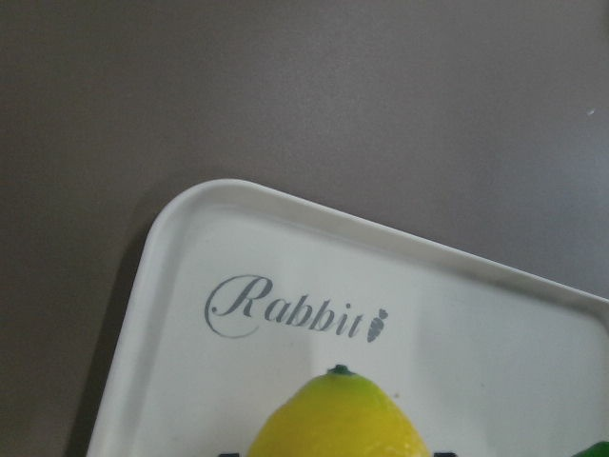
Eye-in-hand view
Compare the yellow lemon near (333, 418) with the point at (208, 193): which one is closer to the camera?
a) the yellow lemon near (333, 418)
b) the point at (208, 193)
a
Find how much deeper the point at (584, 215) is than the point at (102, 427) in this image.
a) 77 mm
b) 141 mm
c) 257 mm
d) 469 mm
b
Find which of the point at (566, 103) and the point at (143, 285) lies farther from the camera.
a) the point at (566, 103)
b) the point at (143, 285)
a
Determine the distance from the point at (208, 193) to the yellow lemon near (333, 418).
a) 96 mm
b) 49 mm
a
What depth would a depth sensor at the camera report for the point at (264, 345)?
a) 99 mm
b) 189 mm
b
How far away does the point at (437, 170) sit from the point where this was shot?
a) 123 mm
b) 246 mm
b
